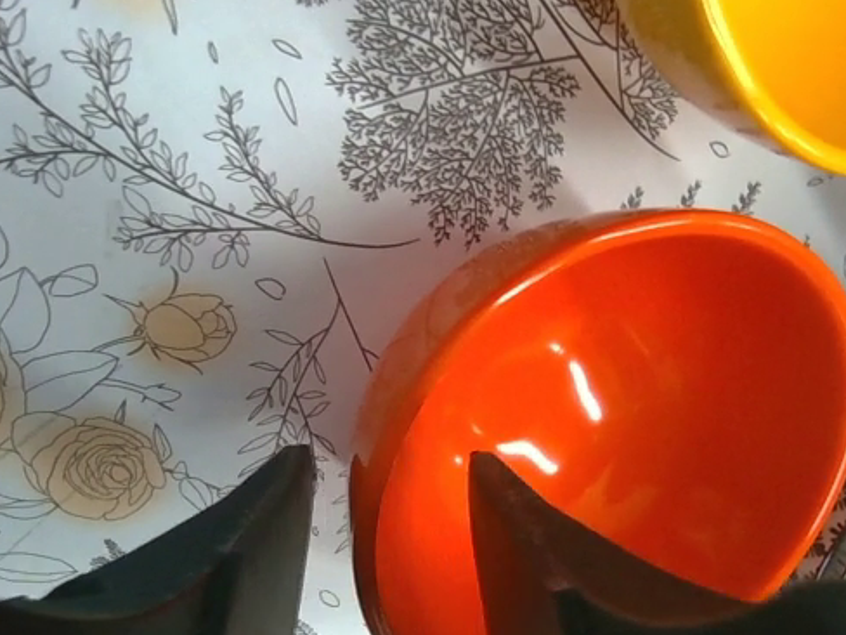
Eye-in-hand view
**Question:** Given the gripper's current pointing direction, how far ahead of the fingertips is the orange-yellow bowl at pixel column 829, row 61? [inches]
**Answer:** Estimated 1.9 inches.

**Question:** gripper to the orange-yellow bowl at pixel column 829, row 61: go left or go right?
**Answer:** Right, that's it.

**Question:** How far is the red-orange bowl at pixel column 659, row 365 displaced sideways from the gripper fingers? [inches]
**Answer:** 2.5 inches right or so.

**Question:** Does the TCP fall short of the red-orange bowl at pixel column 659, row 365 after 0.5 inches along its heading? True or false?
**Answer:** true

